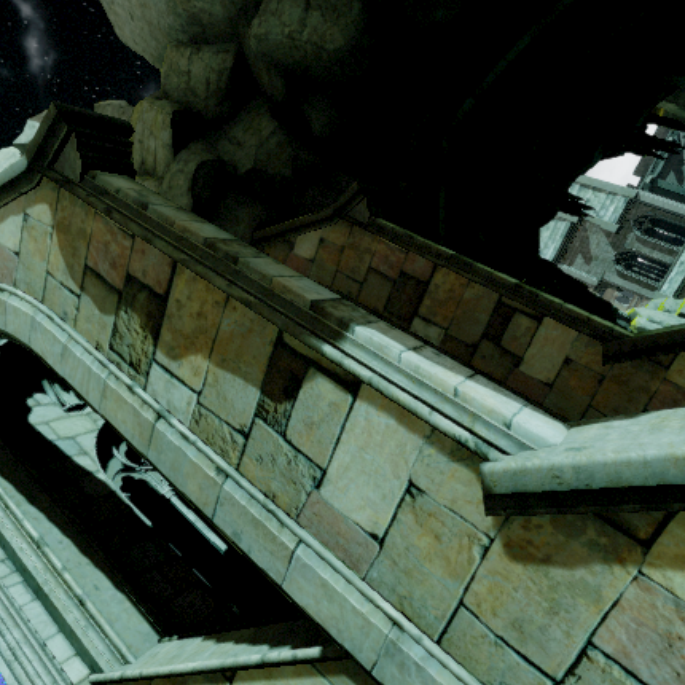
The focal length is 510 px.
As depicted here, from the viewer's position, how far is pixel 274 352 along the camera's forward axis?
158 inches

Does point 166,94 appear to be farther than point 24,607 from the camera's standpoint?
Yes

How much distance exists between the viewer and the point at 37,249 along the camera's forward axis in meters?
5.81

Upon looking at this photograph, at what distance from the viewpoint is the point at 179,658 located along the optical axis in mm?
5544

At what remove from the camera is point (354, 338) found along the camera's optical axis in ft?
12.1

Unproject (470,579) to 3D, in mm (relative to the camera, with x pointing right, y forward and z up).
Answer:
(831, 3326, -1528)

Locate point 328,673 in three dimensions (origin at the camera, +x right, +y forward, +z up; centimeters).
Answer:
(-11, 416, -265)

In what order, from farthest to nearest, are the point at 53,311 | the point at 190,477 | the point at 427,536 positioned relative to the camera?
the point at 53,311 → the point at 190,477 → the point at 427,536

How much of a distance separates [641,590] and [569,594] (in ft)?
1.27

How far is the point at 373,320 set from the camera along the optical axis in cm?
399

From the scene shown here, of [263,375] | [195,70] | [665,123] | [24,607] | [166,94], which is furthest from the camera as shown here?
[665,123]

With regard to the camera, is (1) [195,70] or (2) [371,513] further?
(1) [195,70]

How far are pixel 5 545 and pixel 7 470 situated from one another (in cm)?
124

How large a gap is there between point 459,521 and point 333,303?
1838 mm

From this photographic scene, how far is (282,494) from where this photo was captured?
4156 mm

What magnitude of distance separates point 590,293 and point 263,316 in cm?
1900

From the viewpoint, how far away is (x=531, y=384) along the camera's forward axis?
8660 mm

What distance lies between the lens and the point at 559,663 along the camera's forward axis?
307 cm

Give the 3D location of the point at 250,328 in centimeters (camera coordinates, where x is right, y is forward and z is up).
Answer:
(-74, 413, 11)

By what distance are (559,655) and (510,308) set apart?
6.34 metres

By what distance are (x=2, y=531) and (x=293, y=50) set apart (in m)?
9.74

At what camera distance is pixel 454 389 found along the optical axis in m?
3.36
